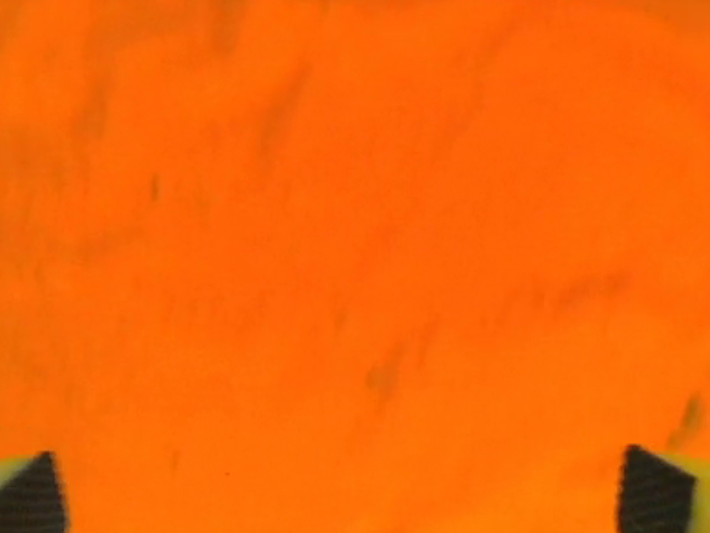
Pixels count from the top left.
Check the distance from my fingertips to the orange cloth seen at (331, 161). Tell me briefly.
The distance separating the orange cloth seen at (331, 161) from the fingertips is 119 millimetres.
